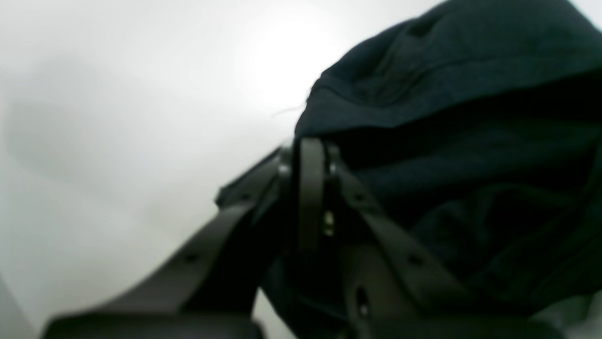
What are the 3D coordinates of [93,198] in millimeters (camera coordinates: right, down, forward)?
(-161, 23, 211)

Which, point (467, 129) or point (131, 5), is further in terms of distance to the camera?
point (131, 5)

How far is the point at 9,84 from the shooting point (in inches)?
9.69

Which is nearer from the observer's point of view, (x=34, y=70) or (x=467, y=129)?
(x=467, y=129)

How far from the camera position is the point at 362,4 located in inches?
7.79

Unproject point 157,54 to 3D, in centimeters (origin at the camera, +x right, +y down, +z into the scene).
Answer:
(-11.6, -9.3, 22.0)

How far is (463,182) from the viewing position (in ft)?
0.477

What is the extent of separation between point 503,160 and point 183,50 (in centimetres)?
23.2

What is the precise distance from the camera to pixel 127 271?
0.646ft

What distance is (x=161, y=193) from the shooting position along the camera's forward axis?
201mm

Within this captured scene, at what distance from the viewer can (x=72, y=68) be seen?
23.4 cm

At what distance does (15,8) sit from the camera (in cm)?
26.3

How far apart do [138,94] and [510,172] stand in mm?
259

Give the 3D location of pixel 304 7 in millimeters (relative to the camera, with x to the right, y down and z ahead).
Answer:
(3, -121, 204)

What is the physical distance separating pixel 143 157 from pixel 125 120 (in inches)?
1.42

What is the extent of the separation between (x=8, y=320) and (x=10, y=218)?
0.080 meters

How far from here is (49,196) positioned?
21.8 centimetres

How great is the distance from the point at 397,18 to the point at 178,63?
6.62 inches

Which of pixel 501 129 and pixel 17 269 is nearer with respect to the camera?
pixel 501 129

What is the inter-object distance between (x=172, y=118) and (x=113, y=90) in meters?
0.062

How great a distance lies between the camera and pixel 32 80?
241 millimetres
